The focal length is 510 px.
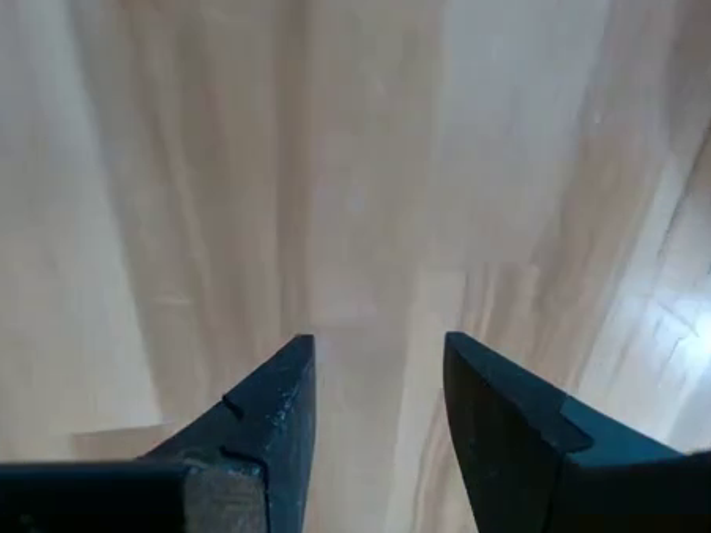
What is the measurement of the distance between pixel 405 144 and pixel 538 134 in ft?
0.129

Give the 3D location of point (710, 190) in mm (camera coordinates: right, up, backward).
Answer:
(117, 25, -173)

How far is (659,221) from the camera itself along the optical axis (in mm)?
176

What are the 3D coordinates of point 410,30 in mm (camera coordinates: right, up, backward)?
(13, 58, -127)

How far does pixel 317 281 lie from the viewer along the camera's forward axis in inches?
6.35

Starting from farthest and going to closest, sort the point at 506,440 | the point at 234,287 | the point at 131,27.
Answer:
the point at 234,287, the point at 131,27, the point at 506,440

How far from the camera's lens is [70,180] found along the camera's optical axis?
12.9 centimetres

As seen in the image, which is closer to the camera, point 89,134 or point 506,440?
point 506,440

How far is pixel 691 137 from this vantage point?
0.160 meters

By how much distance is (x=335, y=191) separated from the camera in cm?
14.6

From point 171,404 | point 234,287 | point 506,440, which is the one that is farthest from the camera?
point 171,404

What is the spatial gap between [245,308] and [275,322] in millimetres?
11

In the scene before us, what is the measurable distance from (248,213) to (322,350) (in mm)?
58

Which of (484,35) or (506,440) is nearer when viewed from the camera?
(506,440)

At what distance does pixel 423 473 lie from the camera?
0.742ft

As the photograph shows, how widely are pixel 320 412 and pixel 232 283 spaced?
6.7 cm

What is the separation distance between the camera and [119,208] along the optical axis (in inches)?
5.35

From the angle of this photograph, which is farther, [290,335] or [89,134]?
[290,335]

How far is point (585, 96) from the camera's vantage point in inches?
5.75

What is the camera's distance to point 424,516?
0.244 m

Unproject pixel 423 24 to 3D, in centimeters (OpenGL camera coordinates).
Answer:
(1.7, 6.0, -12.7)

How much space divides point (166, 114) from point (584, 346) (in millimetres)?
170

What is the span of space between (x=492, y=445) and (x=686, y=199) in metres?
0.137
